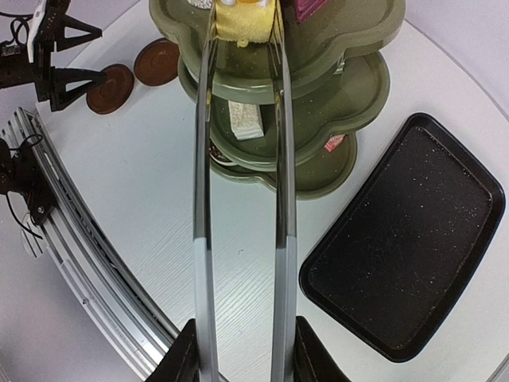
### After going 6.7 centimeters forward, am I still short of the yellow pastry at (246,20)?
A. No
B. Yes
B

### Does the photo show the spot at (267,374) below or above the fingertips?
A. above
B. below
B

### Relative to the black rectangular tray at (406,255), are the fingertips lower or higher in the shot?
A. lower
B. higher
A

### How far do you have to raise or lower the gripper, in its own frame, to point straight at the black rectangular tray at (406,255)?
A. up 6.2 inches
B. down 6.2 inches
B

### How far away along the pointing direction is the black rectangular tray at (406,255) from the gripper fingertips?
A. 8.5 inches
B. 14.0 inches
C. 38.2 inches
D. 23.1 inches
A

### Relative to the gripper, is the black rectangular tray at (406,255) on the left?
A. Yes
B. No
B

